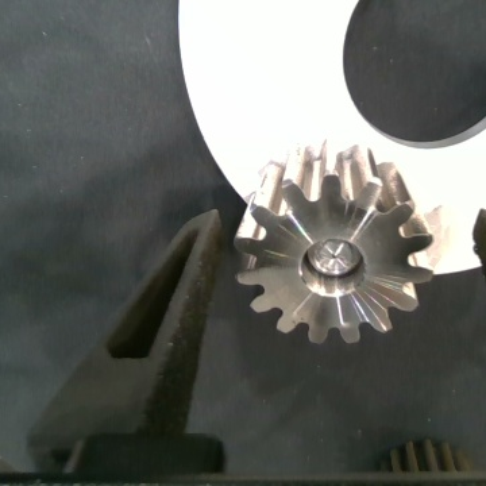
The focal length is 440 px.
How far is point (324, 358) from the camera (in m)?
0.174
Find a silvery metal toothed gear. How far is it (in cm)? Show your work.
Location: (332, 238)
Opposite edges: (235, 244), (429, 244)
Span in pixels = 429 - 235 = 194 px
Real span ≈ 4.8 cm
Depth = focal length × real span / span in pixels = 440 × 4.8 / 194 = 10.9 cm
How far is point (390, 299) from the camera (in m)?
0.115
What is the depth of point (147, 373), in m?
0.074
